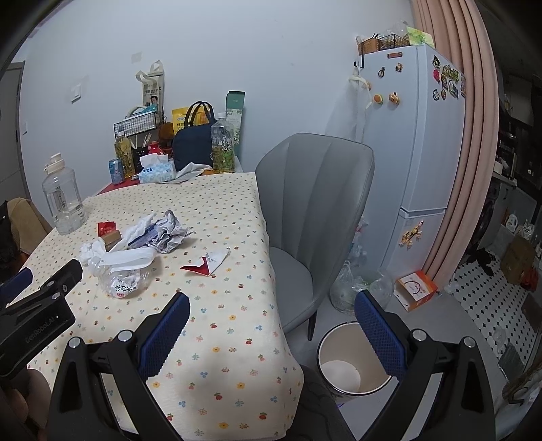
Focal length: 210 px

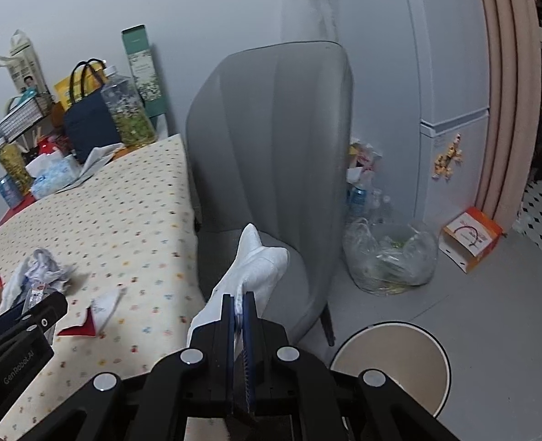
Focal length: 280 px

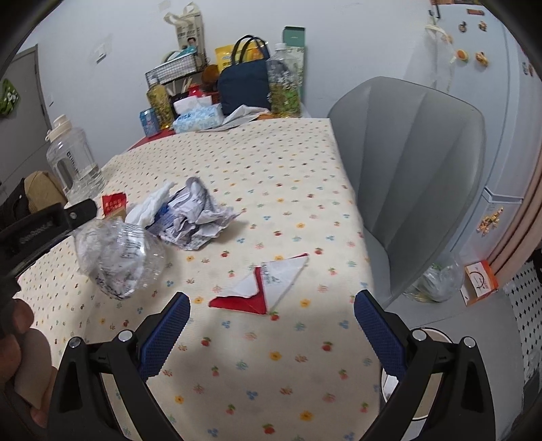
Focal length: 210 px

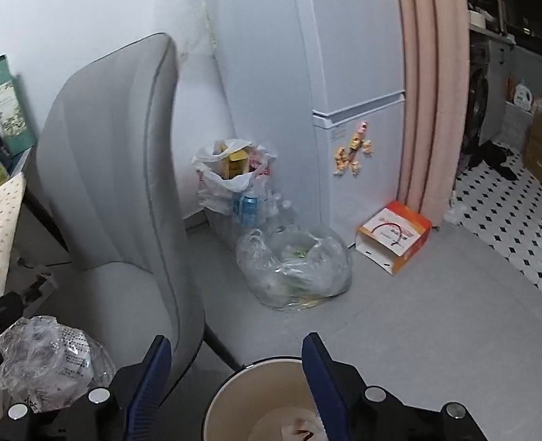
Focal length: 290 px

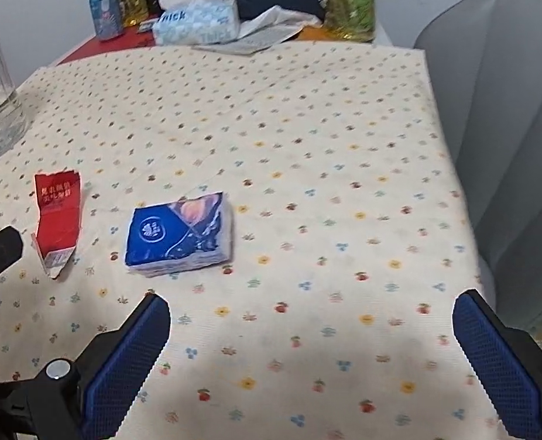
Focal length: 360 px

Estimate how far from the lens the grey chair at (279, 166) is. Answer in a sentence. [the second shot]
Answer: The grey chair at (279, 166) lies at roughly 61.0 cm from the camera.
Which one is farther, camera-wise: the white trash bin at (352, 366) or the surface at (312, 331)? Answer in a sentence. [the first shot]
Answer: Of the white trash bin at (352, 366) and the surface at (312, 331), the more remote from the camera is the surface at (312, 331).
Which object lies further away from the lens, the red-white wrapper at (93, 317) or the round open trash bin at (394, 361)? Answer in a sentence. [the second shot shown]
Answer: Of the red-white wrapper at (93, 317) and the round open trash bin at (394, 361), the more remote from the camera is the round open trash bin.
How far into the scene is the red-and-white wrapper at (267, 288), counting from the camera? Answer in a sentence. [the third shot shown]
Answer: In camera coordinates, the red-and-white wrapper at (267, 288) has a depth of 16.4 cm.
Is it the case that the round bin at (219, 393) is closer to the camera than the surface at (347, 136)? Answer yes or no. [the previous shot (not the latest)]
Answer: yes
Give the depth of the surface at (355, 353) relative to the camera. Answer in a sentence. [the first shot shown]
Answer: Measured from the camera, the surface at (355, 353) is 61.7 cm away.
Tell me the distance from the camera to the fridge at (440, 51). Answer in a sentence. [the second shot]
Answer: From where the picture was taken, the fridge at (440, 51) is about 61.2 cm away.
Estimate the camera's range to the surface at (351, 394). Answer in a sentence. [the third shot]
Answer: Measured from the camera, the surface at (351, 394) is 10.1 cm away.
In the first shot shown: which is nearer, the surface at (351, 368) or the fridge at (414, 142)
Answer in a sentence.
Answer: The nearer to the camera, of the surface at (351, 368) and the fridge at (414, 142), is the surface at (351, 368).
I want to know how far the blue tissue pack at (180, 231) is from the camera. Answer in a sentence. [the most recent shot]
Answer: The blue tissue pack at (180, 231) sits 24.4 cm from the camera.
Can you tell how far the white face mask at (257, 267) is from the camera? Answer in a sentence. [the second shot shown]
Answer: The white face mask at (257, 267) appears at a camera distance of 15.0 cm.
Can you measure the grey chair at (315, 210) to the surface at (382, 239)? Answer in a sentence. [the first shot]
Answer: The surface at (382, 239) lies at a distance from the grey chair at (315, 210) of about 61.7 cm.
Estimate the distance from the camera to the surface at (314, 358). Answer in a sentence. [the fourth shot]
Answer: Seen from the camera, the surface at (314, 358) lies at a depth of 9.6 cm.
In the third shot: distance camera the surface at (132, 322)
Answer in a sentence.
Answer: Measured from the camera, the surface at (132, 322) is 15.0 cm away.
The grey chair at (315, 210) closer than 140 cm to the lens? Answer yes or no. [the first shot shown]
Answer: yes
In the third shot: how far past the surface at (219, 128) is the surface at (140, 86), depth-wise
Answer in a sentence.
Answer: Relative to the camera, the surface at (140, 86) is deeper than the surface at (219, 128) by 22.2 cm.
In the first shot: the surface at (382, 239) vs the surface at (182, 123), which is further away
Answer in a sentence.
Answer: Between the surface at (382, 239) and the surface at (182, 123), the more distant from the lens is the surface at (382, 239).
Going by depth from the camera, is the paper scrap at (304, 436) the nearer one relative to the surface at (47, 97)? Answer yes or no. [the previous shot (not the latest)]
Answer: yes
